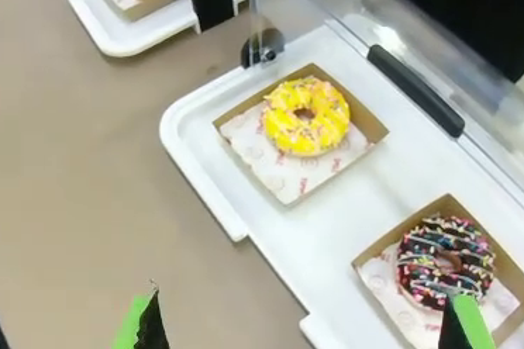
The yellow sprinkled donut near (306, 113): how wide (m)?
Around 0.094 m.
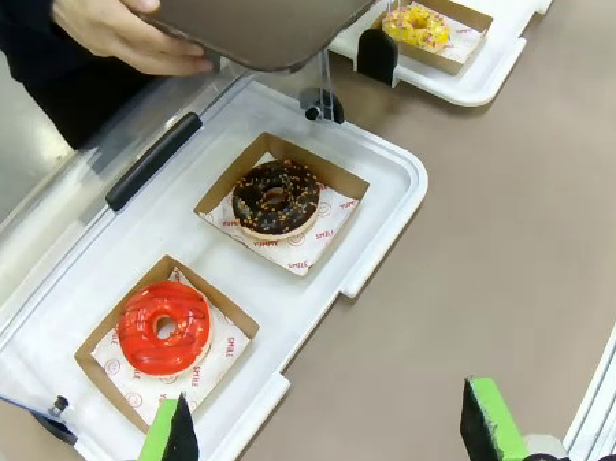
The chocolate donut near (275, 199): how wide (m)?
Around 0.090 m.
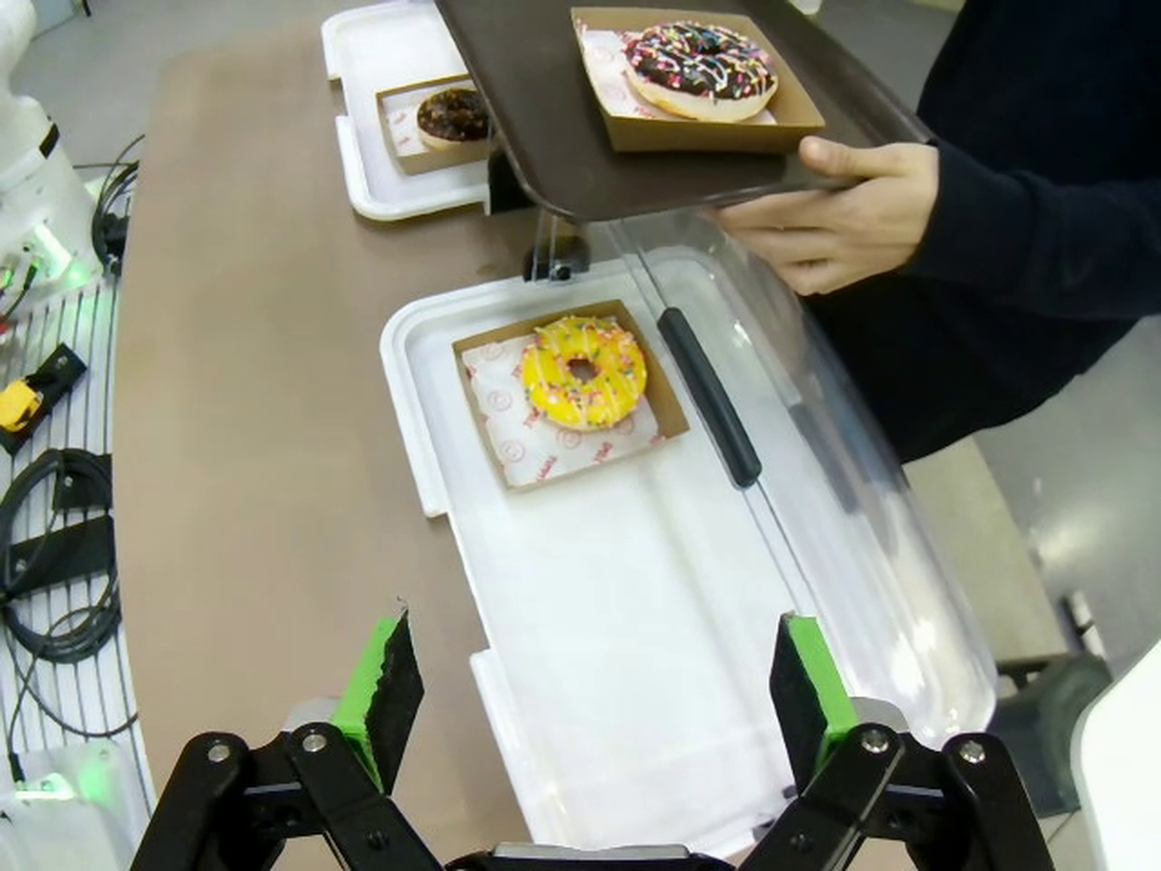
The yellow donut near (599, 398): how wide (m)?
Around 0.093 m.
